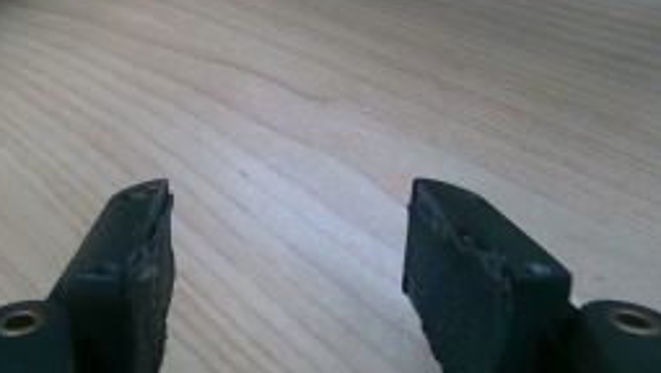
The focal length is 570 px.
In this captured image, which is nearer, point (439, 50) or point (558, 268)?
point (558, 268)

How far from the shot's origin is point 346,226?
15.6 centimetres

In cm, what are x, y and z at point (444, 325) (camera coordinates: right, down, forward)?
(1.7, 2.1, 8.9)

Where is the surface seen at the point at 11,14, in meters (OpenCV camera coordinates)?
(-0.146, -0.080, 0.240)

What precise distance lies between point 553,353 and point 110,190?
14.6cm

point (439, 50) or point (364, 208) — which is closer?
point (364, 208)

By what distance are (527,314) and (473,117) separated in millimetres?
99

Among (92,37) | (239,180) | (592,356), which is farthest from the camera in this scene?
(92,37)

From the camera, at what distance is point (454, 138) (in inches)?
6.41

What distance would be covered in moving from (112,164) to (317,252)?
8.0 centimetres

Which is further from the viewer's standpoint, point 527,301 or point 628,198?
point 628,198

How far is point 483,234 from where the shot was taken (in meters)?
0.08

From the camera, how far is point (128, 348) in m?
0.07

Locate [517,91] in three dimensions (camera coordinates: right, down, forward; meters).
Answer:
(0.051, -0.026, 0.166)

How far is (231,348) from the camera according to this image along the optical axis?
0.14 m

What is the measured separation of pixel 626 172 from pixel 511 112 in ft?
0.10

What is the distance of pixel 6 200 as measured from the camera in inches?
7.35

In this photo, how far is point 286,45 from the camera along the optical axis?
0.19 metres

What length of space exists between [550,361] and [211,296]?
100 millimetres

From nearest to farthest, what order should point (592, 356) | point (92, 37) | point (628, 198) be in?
point (592, 356), point (628, 198), point (92, 37)

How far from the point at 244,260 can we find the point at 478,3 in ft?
0.35

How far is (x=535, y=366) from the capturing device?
0.08 m

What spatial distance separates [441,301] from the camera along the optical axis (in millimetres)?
89
